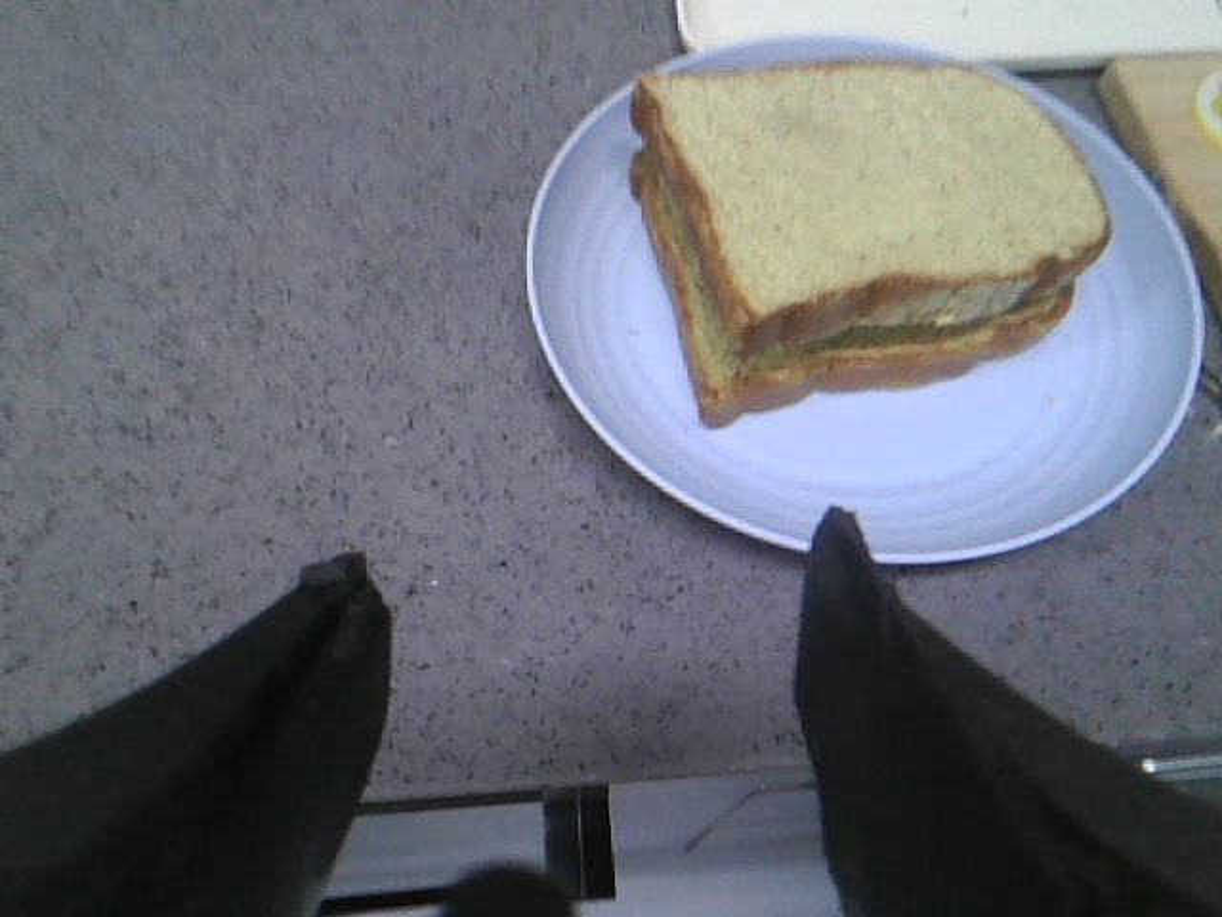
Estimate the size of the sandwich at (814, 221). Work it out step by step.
Physical span ≈ 14.5 cm
Endpoints: (657, 254), (1088, 166)
Apparent span = √((1088 − 657)² + (254 − 166)²) = 440 px
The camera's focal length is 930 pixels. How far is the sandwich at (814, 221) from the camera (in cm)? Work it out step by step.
Depth = focal length × physical span / apparent span = 930 × 14.5 / 440 = 30.6 cm
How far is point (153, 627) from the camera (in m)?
0.287
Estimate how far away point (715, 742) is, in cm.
27.0
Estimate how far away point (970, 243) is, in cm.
28.5
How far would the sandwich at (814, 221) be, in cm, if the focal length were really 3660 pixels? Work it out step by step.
Depth = focal length × physical span / apparent span = 3660 × 14.5 / 440 = 120.6 cm
